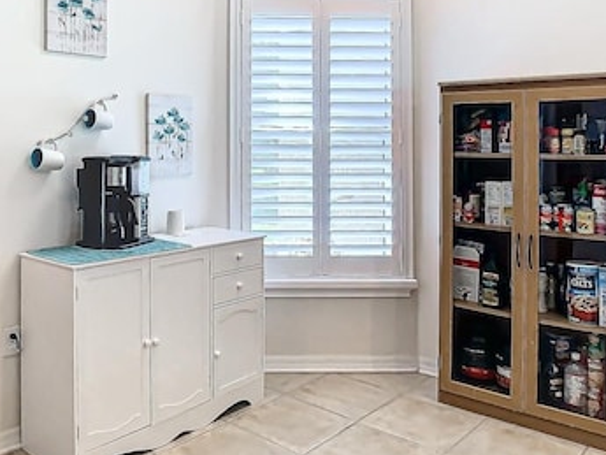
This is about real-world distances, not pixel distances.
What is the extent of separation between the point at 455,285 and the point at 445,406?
60 centimetres

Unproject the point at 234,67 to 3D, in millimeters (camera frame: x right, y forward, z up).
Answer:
(-403, 3452, 939)

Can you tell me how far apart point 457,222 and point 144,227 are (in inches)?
62.0

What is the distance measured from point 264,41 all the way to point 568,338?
2.14 meters

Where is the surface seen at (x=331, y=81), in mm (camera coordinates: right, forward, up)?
(156, 3470, 846)

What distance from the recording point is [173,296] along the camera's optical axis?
2.74 meters

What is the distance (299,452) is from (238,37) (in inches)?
86.5

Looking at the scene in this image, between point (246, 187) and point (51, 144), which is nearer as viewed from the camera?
point (51, 144)

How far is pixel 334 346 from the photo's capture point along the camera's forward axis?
147 inches

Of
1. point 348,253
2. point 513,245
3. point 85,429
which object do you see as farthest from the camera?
point 348,253

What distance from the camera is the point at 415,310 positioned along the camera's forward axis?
12.3 ft

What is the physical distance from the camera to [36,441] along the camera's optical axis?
2.57 m

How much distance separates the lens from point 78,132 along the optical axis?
9.12 feet

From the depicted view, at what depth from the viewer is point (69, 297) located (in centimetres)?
234

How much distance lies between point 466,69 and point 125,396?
7.96ft

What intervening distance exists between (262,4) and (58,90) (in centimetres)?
134

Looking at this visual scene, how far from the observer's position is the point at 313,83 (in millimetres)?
3466

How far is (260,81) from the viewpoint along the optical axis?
3457 mm

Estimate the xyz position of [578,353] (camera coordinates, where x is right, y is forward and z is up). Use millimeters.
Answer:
(1211, 2988, -545)

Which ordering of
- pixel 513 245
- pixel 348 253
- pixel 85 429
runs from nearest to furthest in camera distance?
1. pixel 85 429
2. pixel 513 245
3. pixel 348 253

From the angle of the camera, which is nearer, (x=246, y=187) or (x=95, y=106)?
(x=95, y=106)

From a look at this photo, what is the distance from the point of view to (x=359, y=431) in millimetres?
2983

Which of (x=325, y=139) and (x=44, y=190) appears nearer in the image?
(x=44, y=190)
